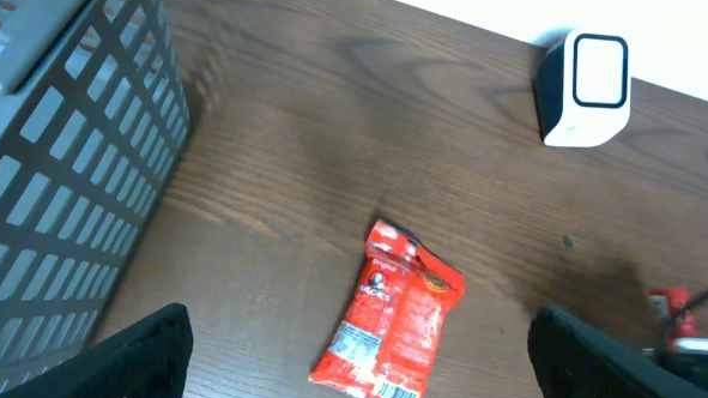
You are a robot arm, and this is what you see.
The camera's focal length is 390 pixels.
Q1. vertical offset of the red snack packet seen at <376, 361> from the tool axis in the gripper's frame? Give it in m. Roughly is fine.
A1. Down 0.23 m.

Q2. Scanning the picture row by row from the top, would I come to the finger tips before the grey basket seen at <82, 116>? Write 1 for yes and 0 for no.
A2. 0.

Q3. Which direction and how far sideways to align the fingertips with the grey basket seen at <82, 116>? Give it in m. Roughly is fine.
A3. Left 0.14 m.

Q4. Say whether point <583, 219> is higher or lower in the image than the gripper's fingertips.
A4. Higher.

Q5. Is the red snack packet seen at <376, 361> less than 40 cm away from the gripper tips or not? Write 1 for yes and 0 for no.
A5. 1

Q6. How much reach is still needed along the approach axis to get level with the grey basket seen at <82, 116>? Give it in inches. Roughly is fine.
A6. 5 in.

